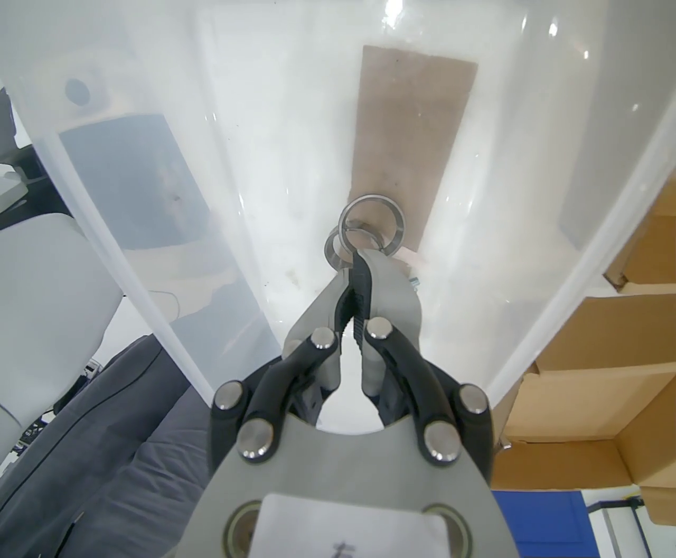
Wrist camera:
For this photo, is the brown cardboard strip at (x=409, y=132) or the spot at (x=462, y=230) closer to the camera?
the brown cardboard strip at (x=409, y=132)
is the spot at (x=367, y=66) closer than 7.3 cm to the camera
no
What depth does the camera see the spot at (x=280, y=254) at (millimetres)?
225 mm
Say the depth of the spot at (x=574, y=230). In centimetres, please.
17.0 cm
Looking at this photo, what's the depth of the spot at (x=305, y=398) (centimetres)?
7.9 cm
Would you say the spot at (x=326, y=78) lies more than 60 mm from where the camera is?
yes
